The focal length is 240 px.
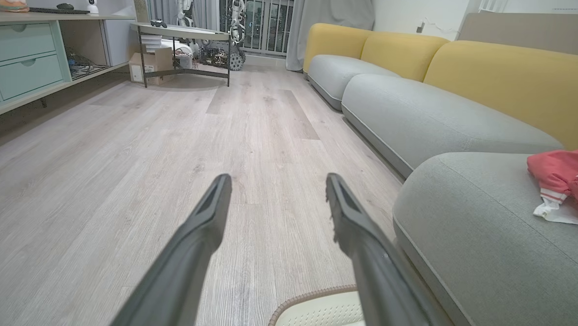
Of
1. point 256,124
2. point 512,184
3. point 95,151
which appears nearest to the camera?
point 512,184

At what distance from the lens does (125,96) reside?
164.6 cm

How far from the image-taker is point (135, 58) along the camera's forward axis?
182.2 centimetres

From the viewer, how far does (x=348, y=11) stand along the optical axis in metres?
3.044

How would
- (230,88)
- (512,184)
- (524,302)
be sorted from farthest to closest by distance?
(230,88) > (512,184) > (524,302)

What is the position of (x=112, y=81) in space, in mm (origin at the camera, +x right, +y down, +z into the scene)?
(-1473, -673, 1896)

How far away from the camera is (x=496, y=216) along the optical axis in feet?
1.495

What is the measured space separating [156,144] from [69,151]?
0.353 m

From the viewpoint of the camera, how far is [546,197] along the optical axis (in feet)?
1.405

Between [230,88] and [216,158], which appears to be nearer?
[216,158]

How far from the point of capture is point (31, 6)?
1.240 meters

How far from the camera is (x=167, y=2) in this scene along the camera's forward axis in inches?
102.60

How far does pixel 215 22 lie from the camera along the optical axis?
10.088 feet

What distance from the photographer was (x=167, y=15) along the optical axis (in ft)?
8.757

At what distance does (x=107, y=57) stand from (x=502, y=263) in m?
2.206

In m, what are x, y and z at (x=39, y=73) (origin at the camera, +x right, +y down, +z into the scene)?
(-1.210, -0.432, 1.058)

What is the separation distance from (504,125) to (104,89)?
241.2cm

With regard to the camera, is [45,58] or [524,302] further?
[45,58]

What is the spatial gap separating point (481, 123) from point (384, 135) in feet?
1.398

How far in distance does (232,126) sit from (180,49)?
5.387ft

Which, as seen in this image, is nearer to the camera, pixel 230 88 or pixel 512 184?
pixel 512 184

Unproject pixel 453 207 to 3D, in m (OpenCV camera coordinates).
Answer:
(0.367, 0.100, 0.537)

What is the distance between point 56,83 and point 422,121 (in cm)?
181.5
